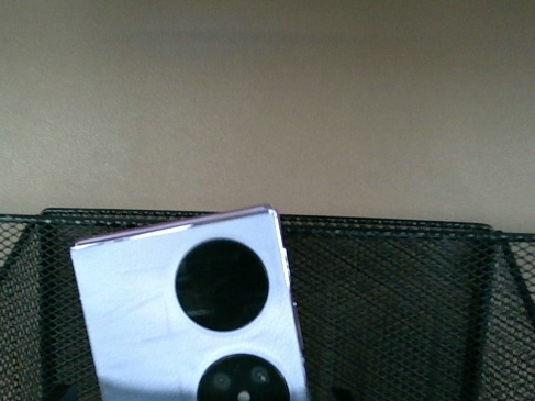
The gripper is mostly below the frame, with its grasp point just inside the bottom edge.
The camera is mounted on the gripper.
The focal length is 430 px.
> Along the hand's own axes, what displacement gets it to the small squarish white-lavender phone located at column 189, row 308, in millimetres? A rough figure will do.
5 millimeters to the left, 40 millimeters up and 15 millimeters back to reach the small squarish white-lavender phone located at column 189, row 308.
